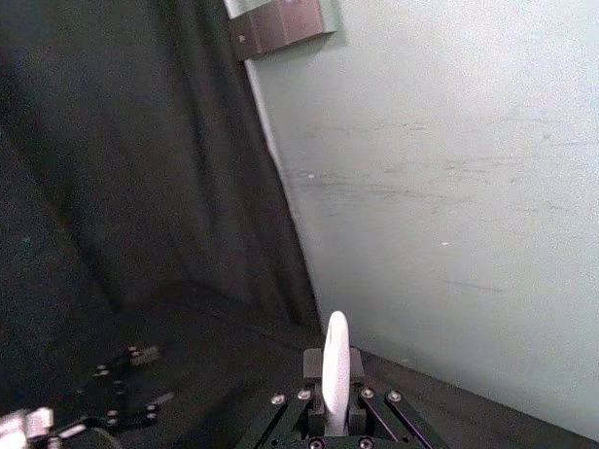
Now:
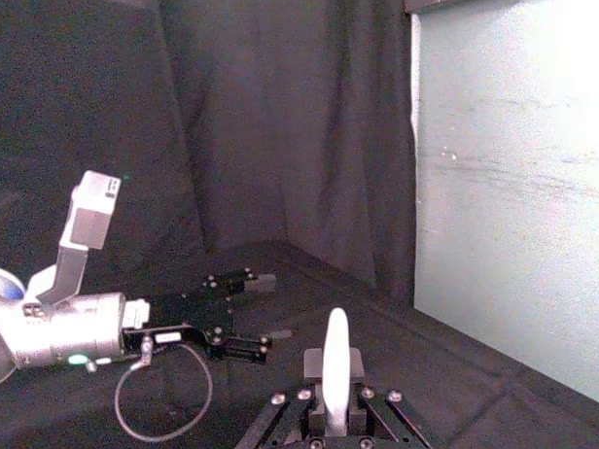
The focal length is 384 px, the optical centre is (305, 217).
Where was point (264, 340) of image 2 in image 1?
[150, 408]
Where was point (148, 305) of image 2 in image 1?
[50, 411]
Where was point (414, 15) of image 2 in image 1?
[248, 61]
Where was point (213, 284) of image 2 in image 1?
[103, 372]
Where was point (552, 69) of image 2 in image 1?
[359, 101]
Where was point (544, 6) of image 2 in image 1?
[339, 53]
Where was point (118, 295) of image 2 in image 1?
[18, 415]
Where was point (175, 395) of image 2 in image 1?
out of view
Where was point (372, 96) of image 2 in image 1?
[230, 137]
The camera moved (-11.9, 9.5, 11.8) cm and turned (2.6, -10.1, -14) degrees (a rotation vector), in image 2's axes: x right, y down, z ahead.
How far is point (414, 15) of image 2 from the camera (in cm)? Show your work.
In image 1: (248, 61)
Lens distortion: small
Without the rotation = (248, 61) rotated by (-2.6, 10.1, 14) degrees = (352, 80)
Disparity in y = 80 - 15 = 65 px
Pixels from centre = 80 - 217 = -137 px
Depth = (focal length * move down - pixels from centre * move ahead) / disparity = (384 * 9.5 - (-137) * 11.8) / 65 = (3648 - (-1616.6)) / 65 = 5264.6 / 65 = 81.0 cm
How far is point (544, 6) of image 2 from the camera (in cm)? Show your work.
In image 1: (339, 53)
Lens distortion: small
Without the rotation = (339, 53) rotated by (-2.6, 10.1, 14) degrees = (445, 89)
Disparity in x = 445 - 544 = -99 px
Pixels from centre = 445 - 305 = 140 px
Depth = (focal length * move right - pixels from centre * move ahead) / disparity = (384 * (-11.9) - 140 * 11.8) / (-99) = (-4569.6 - 1652) / (-99) = -6221.6 / (-99) = 62.8 cm
